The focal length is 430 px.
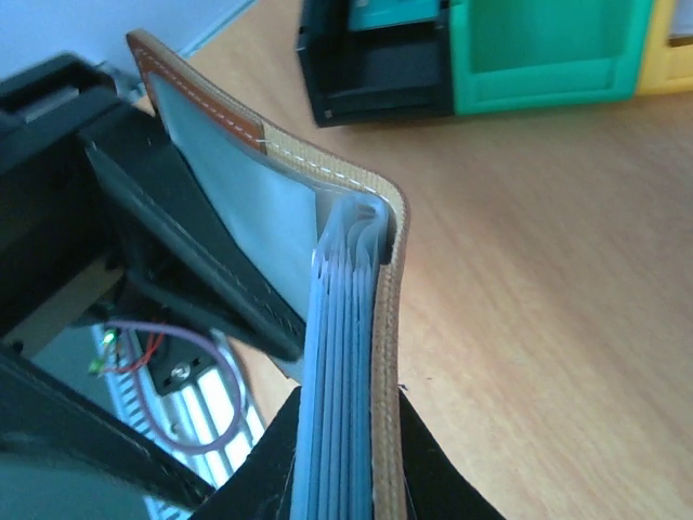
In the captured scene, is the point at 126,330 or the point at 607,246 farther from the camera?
the point at 126,330

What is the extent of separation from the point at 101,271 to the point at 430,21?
35.9 cm

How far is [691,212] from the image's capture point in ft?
0.945

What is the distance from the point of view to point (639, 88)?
28.6cm

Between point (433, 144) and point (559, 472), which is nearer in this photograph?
point (559, 472)

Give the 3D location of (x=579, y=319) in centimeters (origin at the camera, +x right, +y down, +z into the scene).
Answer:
(16.6, 4.4, 29.7)

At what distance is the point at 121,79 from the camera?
1.764ft

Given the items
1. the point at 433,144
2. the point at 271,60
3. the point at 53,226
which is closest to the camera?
the point at 53,226

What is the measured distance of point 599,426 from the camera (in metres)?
0.279

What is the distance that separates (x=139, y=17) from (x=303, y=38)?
11.96 inches

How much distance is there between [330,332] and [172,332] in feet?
1.160

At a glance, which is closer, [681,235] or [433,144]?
[681,235]

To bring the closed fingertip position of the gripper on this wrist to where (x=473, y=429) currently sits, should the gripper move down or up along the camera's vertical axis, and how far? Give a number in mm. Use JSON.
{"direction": "down", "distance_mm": 90}

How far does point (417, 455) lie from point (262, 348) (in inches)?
2.58

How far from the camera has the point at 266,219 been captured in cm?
11.0

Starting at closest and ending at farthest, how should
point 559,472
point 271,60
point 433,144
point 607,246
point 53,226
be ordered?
point 53,226, point 559,472, point 607,246, point 433,144, point 271,60

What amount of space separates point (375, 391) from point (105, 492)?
44.5cm

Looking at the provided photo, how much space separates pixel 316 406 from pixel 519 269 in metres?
0.289

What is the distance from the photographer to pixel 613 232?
301mm

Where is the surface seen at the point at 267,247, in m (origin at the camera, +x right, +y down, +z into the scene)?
(-0.020, -0.002, 0.112)

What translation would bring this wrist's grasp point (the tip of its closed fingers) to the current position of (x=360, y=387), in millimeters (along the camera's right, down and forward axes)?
(2, -15, -32)

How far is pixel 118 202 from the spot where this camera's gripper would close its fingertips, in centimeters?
7.8

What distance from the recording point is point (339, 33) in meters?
0.385

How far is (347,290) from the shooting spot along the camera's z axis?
0.072 metres

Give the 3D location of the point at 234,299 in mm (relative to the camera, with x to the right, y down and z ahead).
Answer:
(-28, 11, 110)

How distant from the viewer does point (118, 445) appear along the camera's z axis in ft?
0.299

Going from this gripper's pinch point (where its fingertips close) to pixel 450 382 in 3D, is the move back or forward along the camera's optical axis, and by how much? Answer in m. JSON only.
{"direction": "forward", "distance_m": 0.220}
